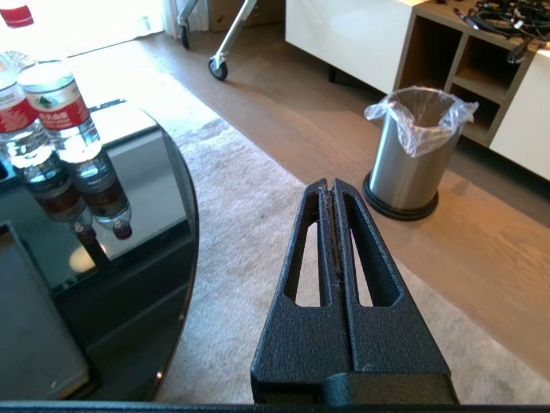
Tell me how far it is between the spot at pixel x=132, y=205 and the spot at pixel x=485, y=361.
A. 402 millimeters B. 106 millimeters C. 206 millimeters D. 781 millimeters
D
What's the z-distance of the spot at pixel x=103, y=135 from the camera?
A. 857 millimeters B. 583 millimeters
B
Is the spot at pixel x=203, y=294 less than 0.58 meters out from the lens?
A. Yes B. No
B
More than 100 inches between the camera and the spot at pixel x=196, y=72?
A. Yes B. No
B
